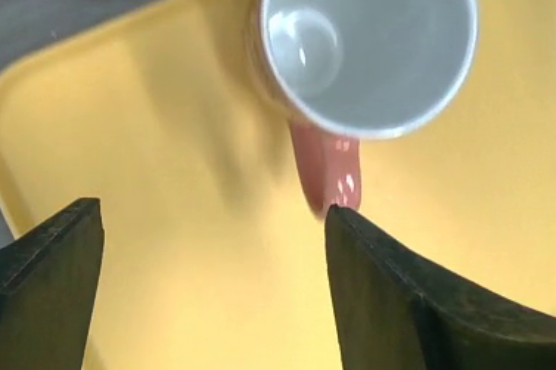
Prompt: In a 1x2 grid whose cells are indexed by decreasing x, which cell contains the cup, column 0 or column 1?
Response: column 0

Prompt: For the slowest grab of the cup, should the gripper parked at the right or left edge of the picture be used?
Response: left

